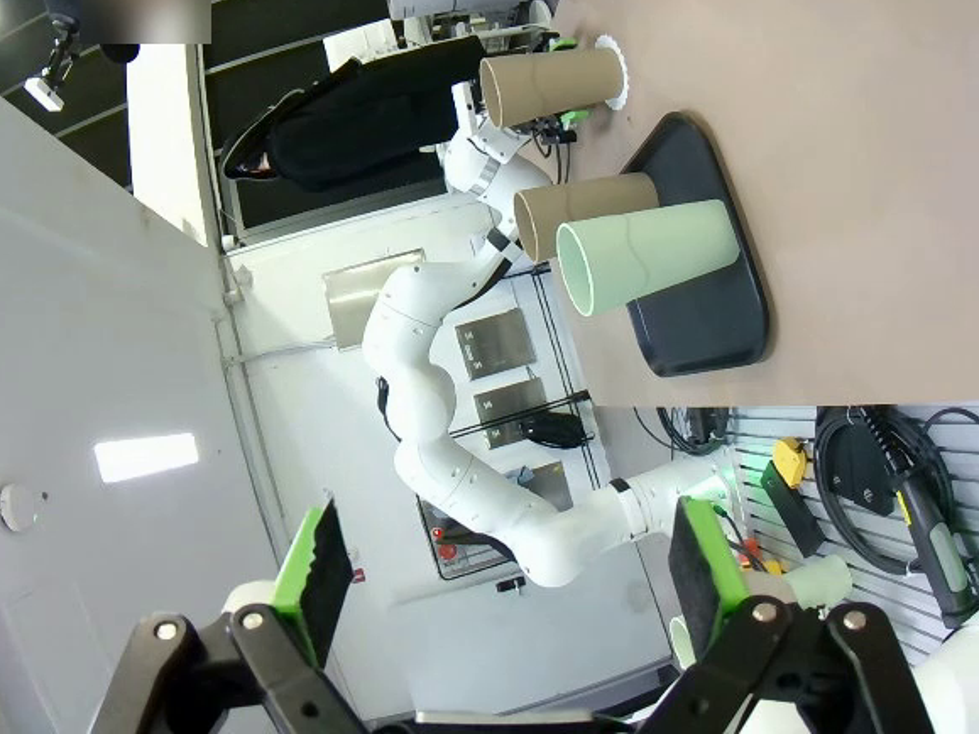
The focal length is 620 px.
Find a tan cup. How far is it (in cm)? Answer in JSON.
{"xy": [543, 208], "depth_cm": 65.4}
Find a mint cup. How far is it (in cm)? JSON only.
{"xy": [618, 259], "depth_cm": 51.1}
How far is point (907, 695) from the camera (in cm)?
7.3
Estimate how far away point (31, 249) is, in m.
1.860
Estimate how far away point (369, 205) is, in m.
4.545
